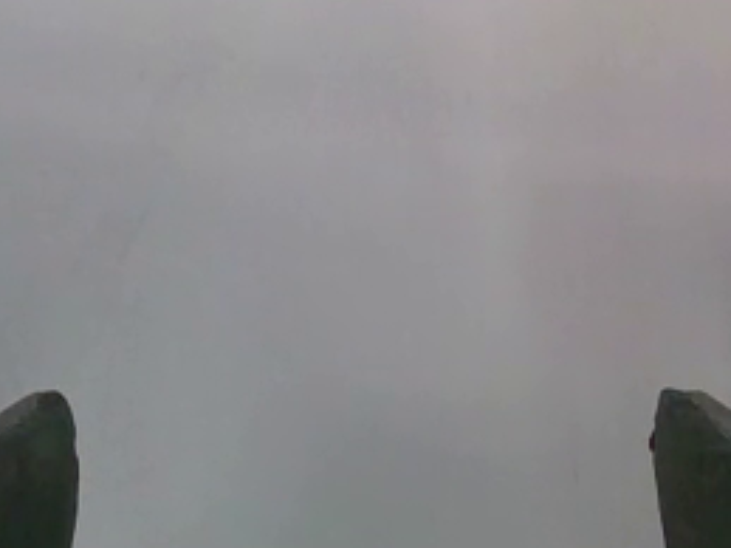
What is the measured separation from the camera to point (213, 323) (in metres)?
0.228

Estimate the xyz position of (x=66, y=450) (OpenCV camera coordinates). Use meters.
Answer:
(-0.036, 0.021, 0.147)

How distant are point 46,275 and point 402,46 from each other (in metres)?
0.089

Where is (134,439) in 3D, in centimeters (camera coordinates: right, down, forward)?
(-4.1, 2.9, 21.7)

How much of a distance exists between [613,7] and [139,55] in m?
0.108

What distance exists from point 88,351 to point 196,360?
0.019 metres

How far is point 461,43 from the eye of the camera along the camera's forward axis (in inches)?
10.31

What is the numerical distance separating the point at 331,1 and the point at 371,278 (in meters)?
0.061

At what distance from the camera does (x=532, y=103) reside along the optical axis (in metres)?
0.262

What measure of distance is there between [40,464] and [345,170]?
4.83 inches

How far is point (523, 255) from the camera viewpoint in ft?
0.821

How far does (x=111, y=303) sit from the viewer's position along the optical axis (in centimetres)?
22.4

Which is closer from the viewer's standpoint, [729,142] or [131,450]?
[131,450]

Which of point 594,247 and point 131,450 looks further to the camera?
point 594,247

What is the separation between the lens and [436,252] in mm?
245

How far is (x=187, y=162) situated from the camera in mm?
237

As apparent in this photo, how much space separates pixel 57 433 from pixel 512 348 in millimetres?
120

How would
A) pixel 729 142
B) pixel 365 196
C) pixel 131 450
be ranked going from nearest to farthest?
pixel 131 450, pixel 365 196, pixel 729 142

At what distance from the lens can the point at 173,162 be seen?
0.236 m

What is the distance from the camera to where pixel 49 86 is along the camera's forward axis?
233 millimetres

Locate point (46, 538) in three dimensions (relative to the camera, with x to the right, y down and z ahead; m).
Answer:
(-0.036, 0.029, 0.136)

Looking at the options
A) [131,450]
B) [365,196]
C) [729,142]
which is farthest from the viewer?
[729,142]
